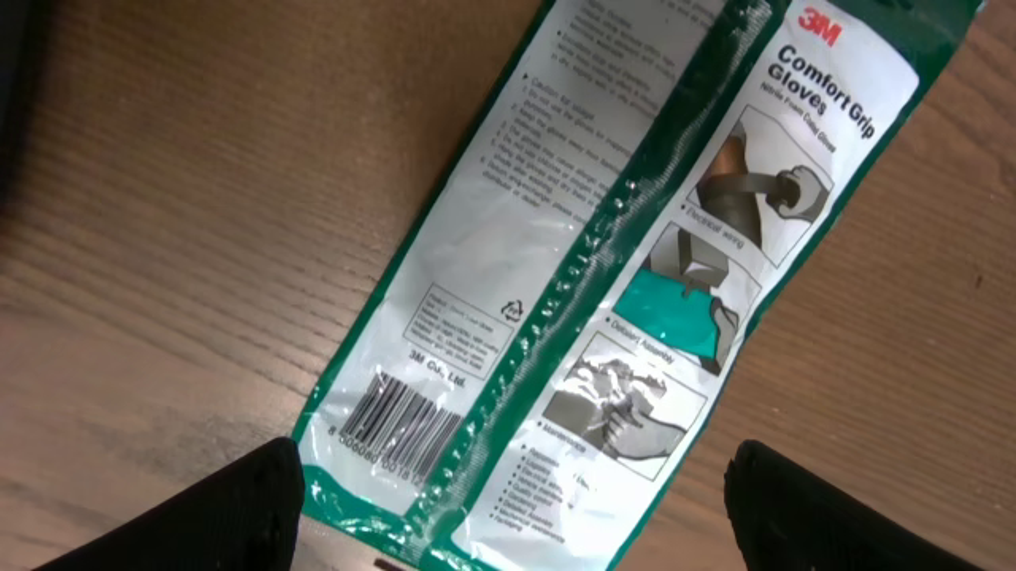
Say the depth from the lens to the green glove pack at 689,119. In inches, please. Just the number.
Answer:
7
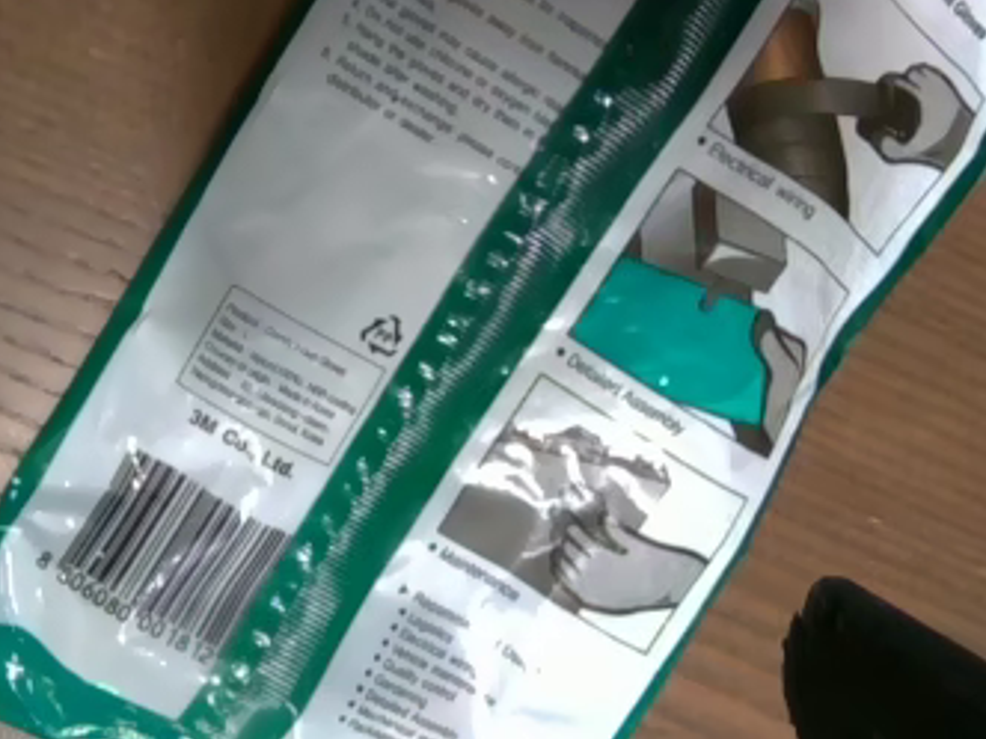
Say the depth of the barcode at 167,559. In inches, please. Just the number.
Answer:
8
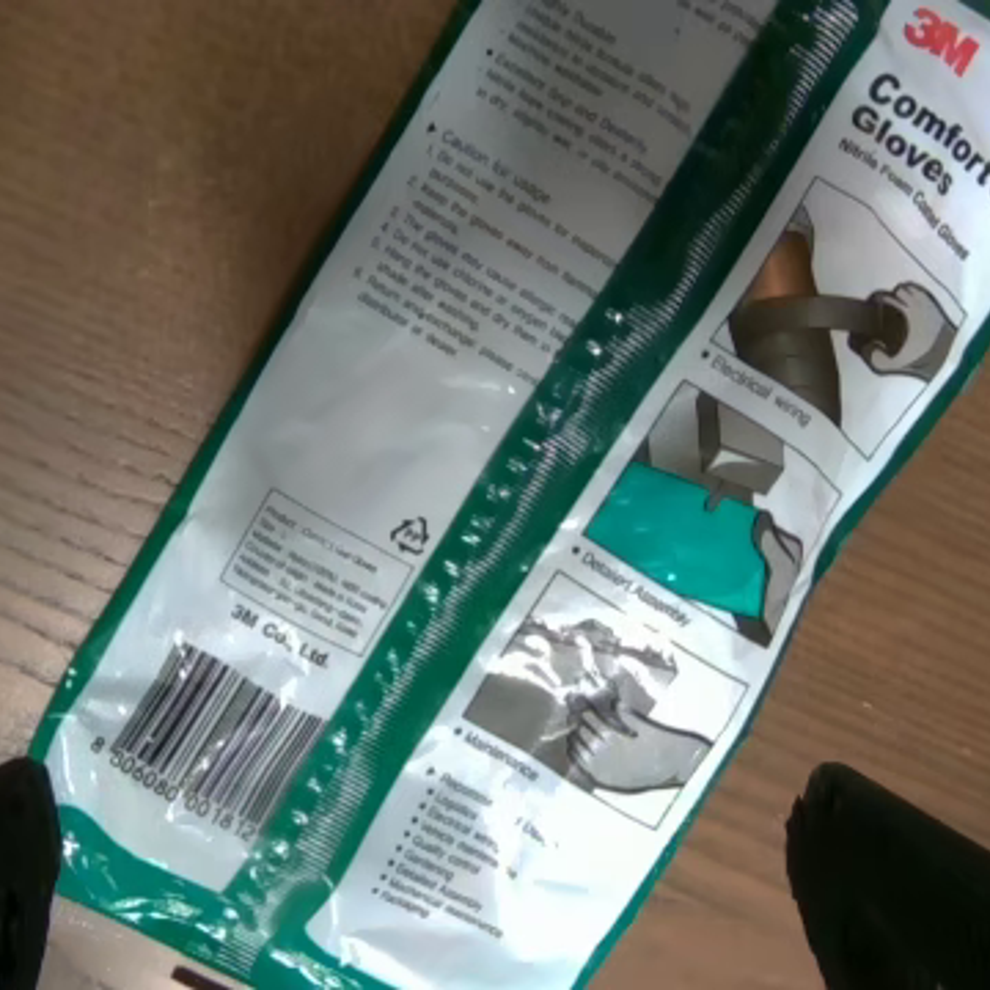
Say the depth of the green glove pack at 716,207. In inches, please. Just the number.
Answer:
7
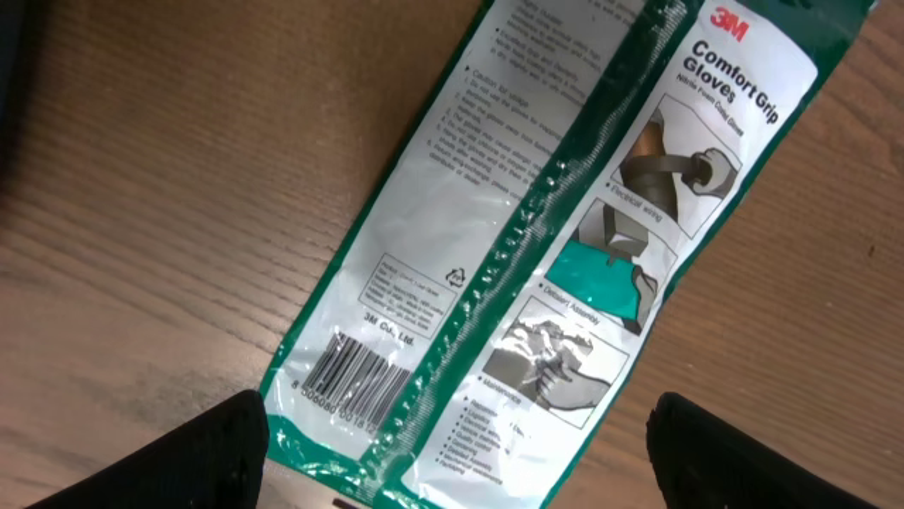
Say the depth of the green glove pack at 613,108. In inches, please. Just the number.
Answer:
7
